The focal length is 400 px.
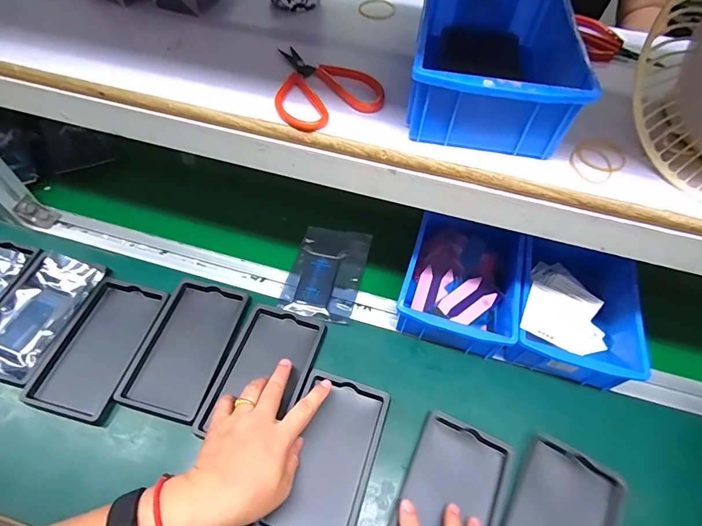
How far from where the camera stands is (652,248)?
333 millimetres

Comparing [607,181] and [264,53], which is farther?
[264,53]

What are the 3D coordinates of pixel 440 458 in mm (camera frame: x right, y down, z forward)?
(92, 203, 403)

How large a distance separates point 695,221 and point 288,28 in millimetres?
445

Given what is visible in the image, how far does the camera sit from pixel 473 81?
282 mm

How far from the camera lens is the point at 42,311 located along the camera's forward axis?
0.468m

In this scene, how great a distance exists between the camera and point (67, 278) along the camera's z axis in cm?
49.0

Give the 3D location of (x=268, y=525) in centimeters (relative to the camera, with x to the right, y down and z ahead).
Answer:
(-7.6, 24.3, 35.4)

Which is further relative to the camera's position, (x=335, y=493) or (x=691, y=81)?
(x=335, y=493)

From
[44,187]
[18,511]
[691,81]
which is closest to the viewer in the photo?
[691,81]

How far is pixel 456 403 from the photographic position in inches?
17.25

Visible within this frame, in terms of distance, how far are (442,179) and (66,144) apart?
0.598 metres

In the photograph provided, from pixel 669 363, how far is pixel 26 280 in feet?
2.933

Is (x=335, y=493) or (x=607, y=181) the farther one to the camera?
(x=335, y=493)

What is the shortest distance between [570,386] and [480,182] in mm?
288

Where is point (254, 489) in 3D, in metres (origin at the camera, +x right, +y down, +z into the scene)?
(-0.080, 0.189, 0.321)

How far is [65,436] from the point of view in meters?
0.396

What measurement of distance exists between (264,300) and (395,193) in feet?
0.722

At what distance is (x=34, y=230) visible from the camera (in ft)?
1.779

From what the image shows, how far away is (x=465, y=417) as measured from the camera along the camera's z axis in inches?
16.88

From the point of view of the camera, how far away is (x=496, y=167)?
0.344 meters

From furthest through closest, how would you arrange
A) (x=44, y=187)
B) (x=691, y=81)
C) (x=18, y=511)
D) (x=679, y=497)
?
(x=44, y=187)
(x=679, y=497)
(x=18, y=511)
(x=691, y=81)

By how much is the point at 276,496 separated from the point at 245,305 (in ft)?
0.711
